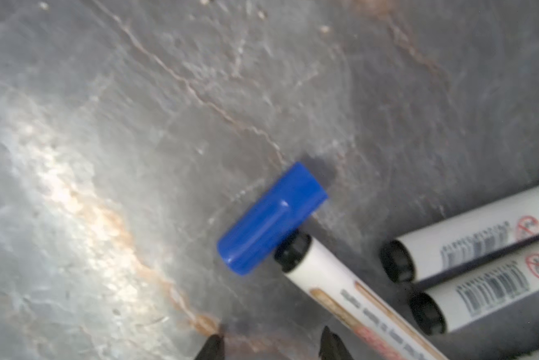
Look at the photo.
### A hand sweeping in sideways from the right side of the frame would come level with which one first, the black cap at <395, 258> or the blue cap at <297, 195>?
[A] the black cap
[B] the blue cap
A

### If you listed the objects in the order a Hebrew reader scans a line, which comes first, the black cap at <395, 258> or the blue cap at <297, 195>?
[A] the black cap
[B] the blue cap
A

### Which side of the photo, top or bottom, should a crop start from so that the black cap at <395, 258> disappears before the blue cap at <297, 195>?
[A] bottom
[B] top
A

